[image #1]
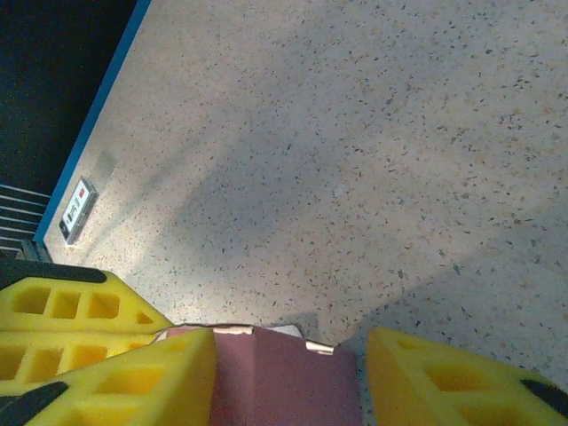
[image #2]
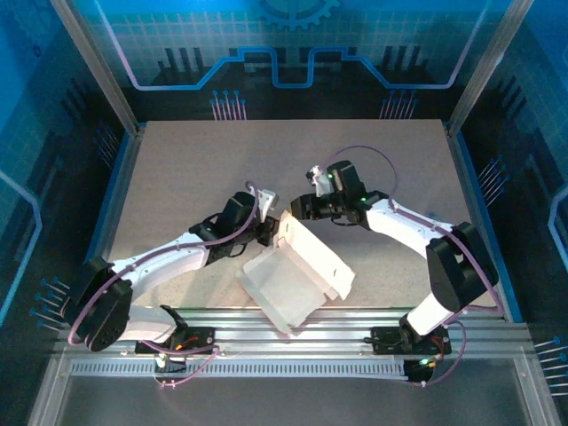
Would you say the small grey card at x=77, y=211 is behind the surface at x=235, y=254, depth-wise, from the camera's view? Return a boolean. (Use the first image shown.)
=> true
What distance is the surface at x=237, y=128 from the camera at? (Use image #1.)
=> 33.0 centimeters from the camera.
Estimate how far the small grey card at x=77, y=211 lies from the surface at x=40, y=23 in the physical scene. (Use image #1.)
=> roughly 29.2 centimeters
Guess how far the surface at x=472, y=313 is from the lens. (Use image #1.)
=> 18.1 centimeters or so.
